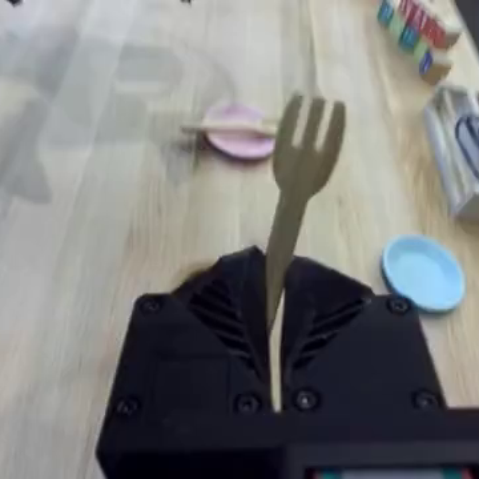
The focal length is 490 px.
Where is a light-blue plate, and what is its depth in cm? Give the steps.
Position in the image: (422, 272)
Opposite edges: (386, 248), (462, 297)
Span in pixels = sqrt((462 - 386)**2 + (297 - 248)**2) = 90 px
Actual span ~ 7.8 cm
Distance from the camera = focal length * actual span / span in pixels = 490 * 7.8 / 90 = 42.5 cm
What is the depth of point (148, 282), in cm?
37.1
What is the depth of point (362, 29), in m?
0.697
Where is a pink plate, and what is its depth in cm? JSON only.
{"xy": [248, 147], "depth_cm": 47.7}
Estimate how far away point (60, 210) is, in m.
0.390
